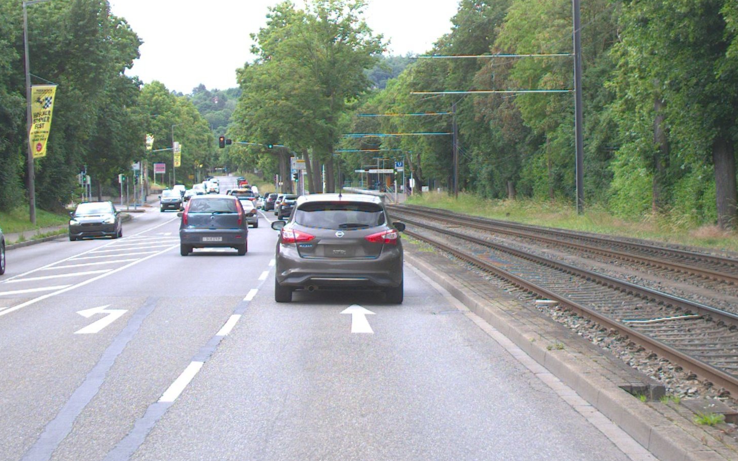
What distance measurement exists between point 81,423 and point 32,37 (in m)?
65.6

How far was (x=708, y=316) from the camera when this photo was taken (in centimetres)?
2220

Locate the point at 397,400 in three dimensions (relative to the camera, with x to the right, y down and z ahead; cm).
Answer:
(21, 124, 1284)

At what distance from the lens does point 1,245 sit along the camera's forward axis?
33.3 m

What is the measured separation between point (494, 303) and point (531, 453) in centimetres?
1225

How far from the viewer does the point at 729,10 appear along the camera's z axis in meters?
48.2

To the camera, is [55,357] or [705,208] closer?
[55,357]

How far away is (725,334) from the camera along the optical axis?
66.2ft

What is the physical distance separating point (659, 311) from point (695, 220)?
102 feet

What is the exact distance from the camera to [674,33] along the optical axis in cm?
4909

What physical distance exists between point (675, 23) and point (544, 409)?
37796 millimetres

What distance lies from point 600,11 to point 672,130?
23.2 m

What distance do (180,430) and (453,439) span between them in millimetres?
1831

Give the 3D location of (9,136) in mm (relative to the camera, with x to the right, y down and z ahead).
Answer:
(-15104, -3906, 73236)

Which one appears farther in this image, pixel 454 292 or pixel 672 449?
pixel 454 292

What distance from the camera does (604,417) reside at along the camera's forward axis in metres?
11.9

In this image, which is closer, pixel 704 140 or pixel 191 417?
pixel 191 417

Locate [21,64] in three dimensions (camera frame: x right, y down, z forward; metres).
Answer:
(-14.62, -6.92, 73.19)

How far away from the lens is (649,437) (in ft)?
34.8

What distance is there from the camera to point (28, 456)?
1005cm

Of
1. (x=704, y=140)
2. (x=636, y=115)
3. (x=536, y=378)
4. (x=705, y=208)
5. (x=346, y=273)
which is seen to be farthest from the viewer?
(x=636, y=115)

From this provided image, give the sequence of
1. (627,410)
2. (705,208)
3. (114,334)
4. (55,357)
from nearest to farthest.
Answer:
(627,410) < (55,357) < (114,334) < (705,208)

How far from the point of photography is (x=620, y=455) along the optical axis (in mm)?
10129
